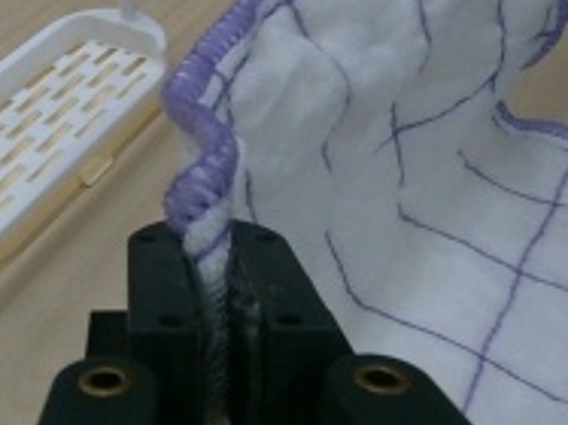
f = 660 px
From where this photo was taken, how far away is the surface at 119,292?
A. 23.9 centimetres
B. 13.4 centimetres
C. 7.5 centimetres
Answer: A
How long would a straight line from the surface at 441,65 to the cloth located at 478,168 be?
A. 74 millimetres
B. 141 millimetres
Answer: A
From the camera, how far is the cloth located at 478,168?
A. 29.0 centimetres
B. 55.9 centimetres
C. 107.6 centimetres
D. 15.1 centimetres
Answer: A
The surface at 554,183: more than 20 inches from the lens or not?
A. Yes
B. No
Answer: B
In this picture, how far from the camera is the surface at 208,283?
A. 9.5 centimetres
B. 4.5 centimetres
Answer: A
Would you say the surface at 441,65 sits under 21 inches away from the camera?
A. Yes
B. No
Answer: A
